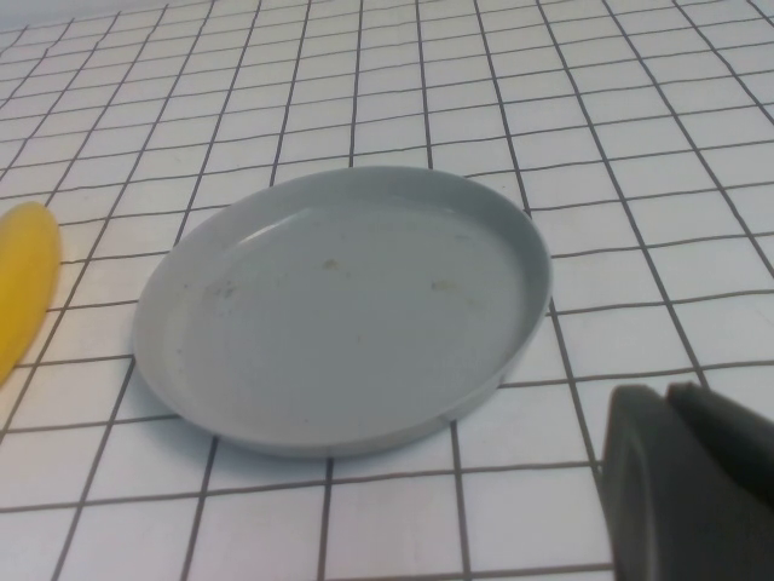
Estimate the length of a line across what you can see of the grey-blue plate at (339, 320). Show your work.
Physical span ~ 18.2 cm
Edge pixels: (136, 312), (543, 312)
Apparent span = 543 - 136 = 407 px
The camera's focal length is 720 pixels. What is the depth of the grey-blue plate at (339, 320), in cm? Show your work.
Depth = focal length * physical span / apparent span = 720 * 18.2 / 407 = 32.2 cm
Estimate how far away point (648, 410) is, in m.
0.104
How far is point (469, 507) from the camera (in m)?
0.257
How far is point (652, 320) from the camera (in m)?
0.315
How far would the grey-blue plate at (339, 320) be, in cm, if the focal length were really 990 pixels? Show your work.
Depth = focal length * physical span / apparent span = 990 * 18.2 / 407 = 44.3 cm
